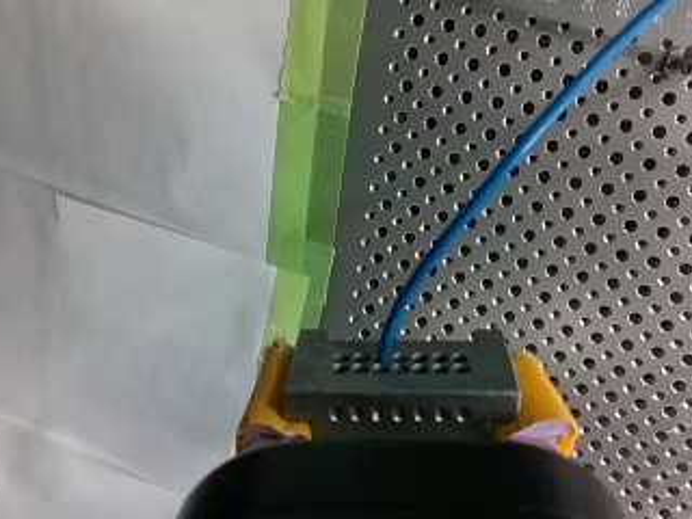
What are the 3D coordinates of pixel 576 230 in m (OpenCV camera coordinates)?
(0.152, -0.019, 0.420)

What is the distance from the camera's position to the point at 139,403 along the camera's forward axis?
57.8cm

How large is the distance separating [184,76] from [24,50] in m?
0.14

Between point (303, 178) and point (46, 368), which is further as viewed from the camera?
point (46, 368)

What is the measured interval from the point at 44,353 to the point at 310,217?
29.5 centimetres

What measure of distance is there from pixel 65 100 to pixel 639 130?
0.41 m

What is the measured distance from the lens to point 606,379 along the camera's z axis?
44.1 centimetres

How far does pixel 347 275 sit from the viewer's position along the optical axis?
47.5 cm

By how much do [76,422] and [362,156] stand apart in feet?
1.24

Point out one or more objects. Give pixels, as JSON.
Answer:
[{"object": "blue cable", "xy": [504, 176]}, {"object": "dark grey connector", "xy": [403, 375]}]

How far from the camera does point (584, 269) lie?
1.394ft

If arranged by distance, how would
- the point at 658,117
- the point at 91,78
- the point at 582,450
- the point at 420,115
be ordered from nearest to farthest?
1. the point at 658,117
2. the point at 420,115
3. the point at 582,450
4. the point at 91,78

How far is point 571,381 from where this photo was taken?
449mm

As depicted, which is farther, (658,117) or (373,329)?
(373,329)

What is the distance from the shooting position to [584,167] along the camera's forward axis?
0.41 metres

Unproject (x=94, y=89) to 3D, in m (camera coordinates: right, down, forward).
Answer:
(-0.184, -0.124, 0.499)

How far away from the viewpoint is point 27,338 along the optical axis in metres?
0.60

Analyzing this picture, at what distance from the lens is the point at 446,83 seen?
41.9cm
